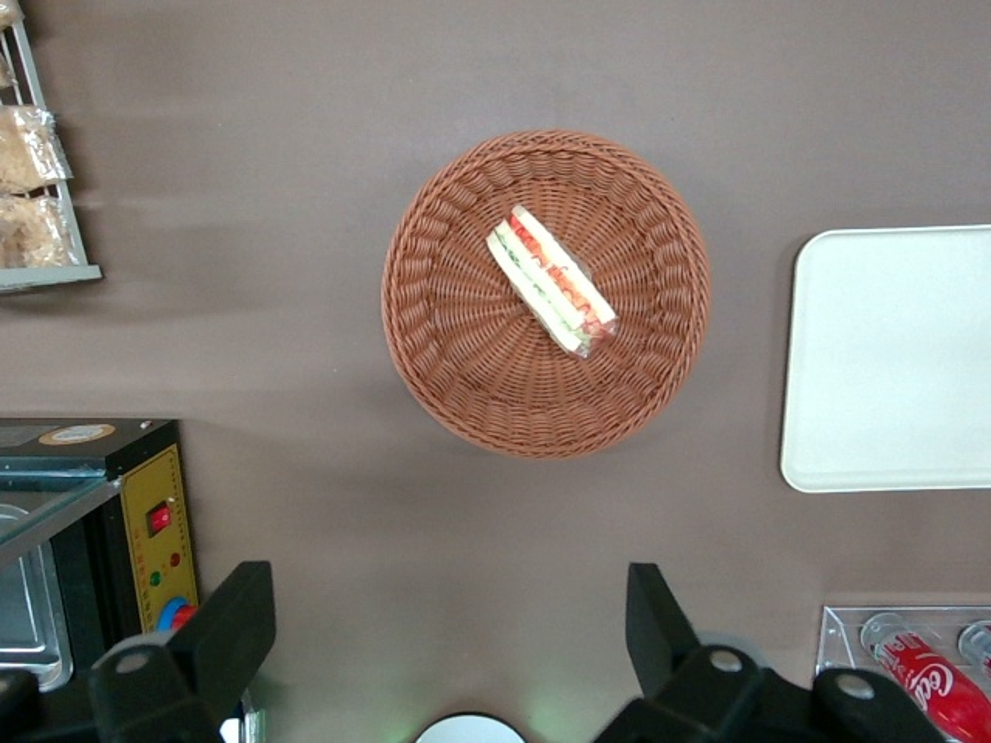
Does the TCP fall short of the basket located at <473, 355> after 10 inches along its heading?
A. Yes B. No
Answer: A.
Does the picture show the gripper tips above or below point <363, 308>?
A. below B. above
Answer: A.
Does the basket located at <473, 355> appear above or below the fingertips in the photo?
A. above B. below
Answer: A.
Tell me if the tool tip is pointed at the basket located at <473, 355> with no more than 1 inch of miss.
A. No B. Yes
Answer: B.
